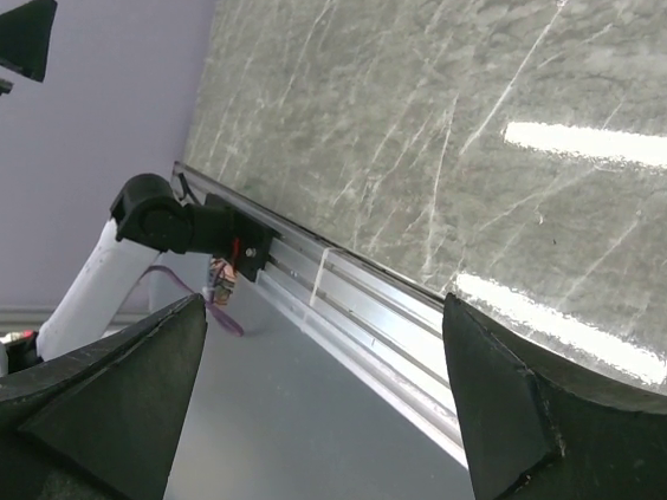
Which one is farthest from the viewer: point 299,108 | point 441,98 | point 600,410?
point 299,108

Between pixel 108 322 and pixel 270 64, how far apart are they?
38.5 centimetres

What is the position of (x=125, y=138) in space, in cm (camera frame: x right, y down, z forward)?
(-35.0, -18.7, 78.1)

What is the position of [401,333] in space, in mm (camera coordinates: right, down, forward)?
(55, 68, 374)

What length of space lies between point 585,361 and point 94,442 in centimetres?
25.9

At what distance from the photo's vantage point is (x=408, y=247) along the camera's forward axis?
14.89 inches

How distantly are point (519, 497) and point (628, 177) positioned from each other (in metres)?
0.229

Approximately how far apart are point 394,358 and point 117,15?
68.5 cm

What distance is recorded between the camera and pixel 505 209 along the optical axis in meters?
0.311

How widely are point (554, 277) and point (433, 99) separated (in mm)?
174

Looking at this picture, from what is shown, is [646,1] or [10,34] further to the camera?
[10,34]

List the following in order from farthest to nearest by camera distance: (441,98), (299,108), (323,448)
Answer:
(299,108)
(323,448)
(441,98)

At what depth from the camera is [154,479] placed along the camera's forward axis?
0.110 meters

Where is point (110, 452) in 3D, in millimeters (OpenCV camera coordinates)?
(-44, 40, 90)

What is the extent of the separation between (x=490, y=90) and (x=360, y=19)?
19.3cm

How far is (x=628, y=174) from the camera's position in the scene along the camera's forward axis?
0.253 m

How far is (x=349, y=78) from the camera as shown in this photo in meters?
0.464

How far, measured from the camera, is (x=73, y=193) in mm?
765

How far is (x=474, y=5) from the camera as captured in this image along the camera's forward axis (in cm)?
34.9

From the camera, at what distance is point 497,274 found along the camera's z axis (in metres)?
0.311

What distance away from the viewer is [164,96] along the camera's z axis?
0.792 metres

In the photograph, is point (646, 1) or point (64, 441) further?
point (646, 1)

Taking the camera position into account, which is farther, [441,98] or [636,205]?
[441,98]
